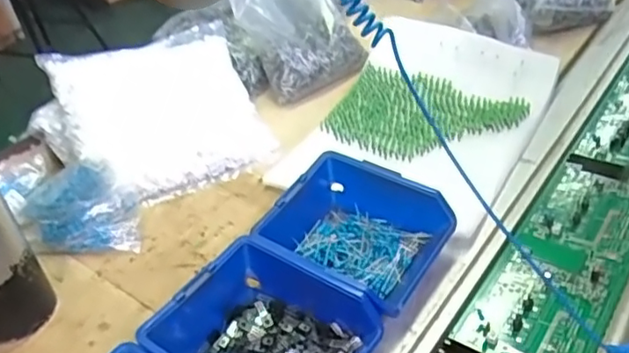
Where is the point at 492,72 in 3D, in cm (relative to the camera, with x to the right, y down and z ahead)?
(20.0, -11.8, 67.2)

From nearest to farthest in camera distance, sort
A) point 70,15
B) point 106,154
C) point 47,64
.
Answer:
point 106,154
point 47,64
point 70,15

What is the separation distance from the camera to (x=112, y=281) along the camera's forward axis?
522mm

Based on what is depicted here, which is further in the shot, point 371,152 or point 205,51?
point 205,51

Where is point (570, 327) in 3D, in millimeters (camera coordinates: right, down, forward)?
(189, 112, 439)

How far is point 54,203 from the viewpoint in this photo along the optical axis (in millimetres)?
548

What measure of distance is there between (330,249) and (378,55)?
0.297 metres

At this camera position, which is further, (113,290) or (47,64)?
(47,64)

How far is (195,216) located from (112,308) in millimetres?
122

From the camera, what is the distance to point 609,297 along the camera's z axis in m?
0.457

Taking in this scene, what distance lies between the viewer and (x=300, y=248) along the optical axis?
514mm

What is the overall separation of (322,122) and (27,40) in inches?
94.81

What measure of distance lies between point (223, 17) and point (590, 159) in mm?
456

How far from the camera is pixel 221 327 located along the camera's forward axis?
0.460 m

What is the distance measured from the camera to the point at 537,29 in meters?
0.808

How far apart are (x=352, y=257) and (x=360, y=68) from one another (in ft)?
1.063

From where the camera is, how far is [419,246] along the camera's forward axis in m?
0.509

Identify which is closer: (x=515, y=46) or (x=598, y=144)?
(x=598, y=144)

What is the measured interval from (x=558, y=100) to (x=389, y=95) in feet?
0.611

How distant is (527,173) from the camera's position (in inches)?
22.72

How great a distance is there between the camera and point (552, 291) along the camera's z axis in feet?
1.531

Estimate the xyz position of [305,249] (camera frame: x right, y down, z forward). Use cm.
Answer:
(-0.8, 6.3, 51.5)

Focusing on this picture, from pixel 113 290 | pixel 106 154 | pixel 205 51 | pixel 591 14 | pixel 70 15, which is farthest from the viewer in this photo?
pixel 70 15
